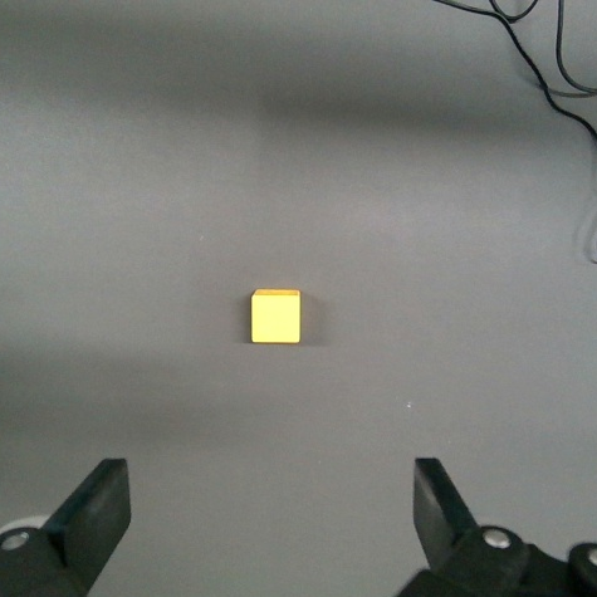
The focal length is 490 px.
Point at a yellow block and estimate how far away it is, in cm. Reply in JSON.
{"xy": [274, 307], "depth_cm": 50.6}
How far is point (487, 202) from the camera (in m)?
0.543
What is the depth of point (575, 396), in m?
0.573
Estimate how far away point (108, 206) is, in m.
0.541
